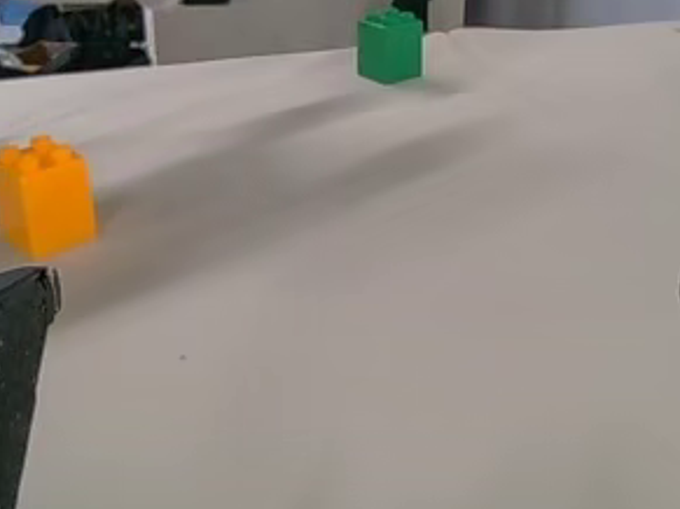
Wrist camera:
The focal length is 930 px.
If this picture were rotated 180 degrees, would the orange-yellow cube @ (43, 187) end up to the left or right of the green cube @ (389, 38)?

right

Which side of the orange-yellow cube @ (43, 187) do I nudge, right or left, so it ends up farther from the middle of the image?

right

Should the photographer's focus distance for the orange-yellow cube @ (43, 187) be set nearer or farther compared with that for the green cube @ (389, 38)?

nearer

